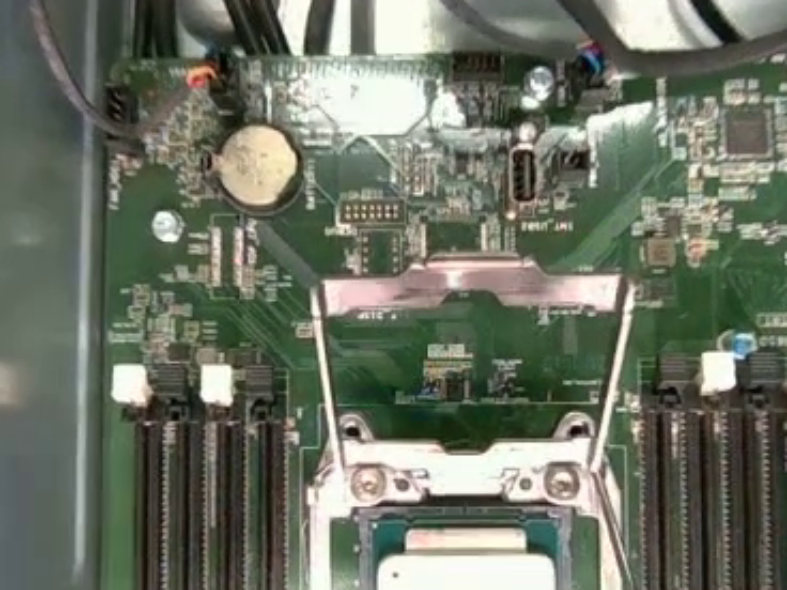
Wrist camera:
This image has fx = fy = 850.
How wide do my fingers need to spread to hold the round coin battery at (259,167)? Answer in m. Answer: About 0.023m
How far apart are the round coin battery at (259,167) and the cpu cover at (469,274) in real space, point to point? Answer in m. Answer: About 0.078m
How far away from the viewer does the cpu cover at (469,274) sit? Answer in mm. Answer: About 155mm
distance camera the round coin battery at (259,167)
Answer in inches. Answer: About 8.2in
